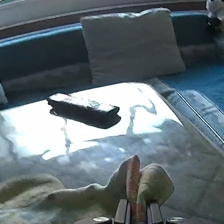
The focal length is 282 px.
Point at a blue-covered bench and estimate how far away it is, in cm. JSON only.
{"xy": [217, 88], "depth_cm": 140.8}
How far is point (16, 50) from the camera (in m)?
1.676
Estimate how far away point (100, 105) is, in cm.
45.8
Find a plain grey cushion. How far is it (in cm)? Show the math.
Pixel: (133, 46)
Opposite edges: (87, 52), (176, 40)
Size in pixels = sqrt((176 - 87)^2 + (52 - 40)^2) = 90 px
Actual size ≈ 58.5 cm
Distance = focal length * actual size / size in pixels = 282 * 58.5 / 90 = 183.3 cm
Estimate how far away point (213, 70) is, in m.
1.671
